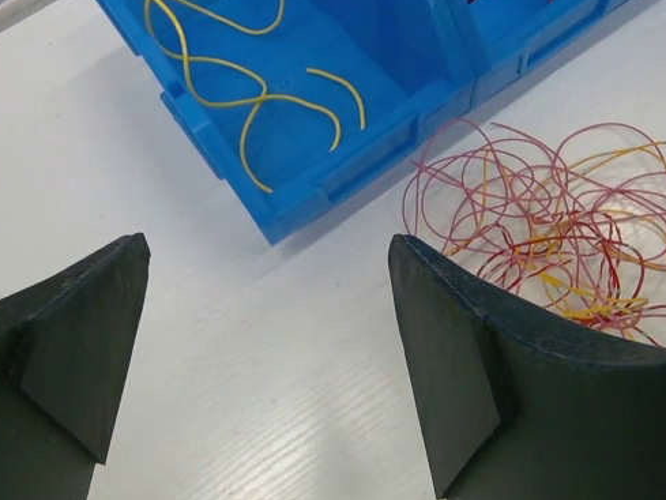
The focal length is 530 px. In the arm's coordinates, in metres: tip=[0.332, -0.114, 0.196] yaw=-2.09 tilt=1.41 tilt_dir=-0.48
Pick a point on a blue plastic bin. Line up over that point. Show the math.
Blue plastic bin: at (388, 22)
Where the gripper would land: (347, 369)
Error right in the picture ~ 0.045 m
Error up in the picture ~ 0.193 m
Picture right, in the arm's axes = (cos(yaw), sin(yaw)) = (cos(-2.09), sin(-2.09)) = (-0.496, -0.868)
Picture up, in the arm's axes = (-sin(yaw), cos(yaw)) = (0.868, -0.496)
Move = error right * picture right + error up * picture up = 0.045 * (-0.496, -0.868) + 0.193 * (0.868, -0.496) = (0.145, -0.135) m
Target = tip + move = (0.332, -0.114) + (0.145, -0.135) = (0.477, -0.249) m
Length of the move = sqrt(0.145**2 + (-0.135)**2) = 0.198 m
Lined up to begin with (within 0.02 m)? 0.198 >= 0.02, so no
